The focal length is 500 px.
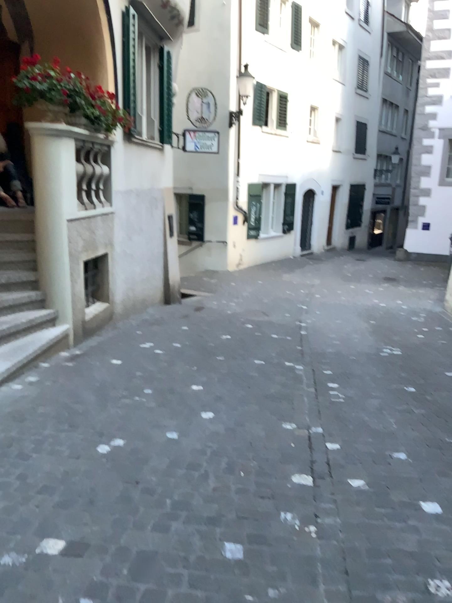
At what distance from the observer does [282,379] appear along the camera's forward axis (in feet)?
15.7

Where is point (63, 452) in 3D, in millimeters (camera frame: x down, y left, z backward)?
(903, 927, -2891)

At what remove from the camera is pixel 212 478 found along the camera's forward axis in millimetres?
2742

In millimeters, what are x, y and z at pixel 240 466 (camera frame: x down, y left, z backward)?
(992, -87, -2914)

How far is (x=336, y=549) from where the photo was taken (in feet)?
7.13

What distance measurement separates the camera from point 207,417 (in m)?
3.65

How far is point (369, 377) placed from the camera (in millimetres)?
4902

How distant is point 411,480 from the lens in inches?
111

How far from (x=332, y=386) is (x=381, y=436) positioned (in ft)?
3.70

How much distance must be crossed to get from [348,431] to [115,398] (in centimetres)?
175

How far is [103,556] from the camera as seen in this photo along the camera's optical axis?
2004 mm

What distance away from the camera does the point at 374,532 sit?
2.30m

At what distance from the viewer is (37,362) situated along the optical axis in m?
4.65

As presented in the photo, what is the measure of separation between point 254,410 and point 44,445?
1585 millimetres

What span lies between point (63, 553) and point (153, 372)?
2666mm

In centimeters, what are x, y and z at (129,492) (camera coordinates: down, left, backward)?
(98, 48, -251)

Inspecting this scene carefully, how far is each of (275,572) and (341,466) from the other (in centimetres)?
111
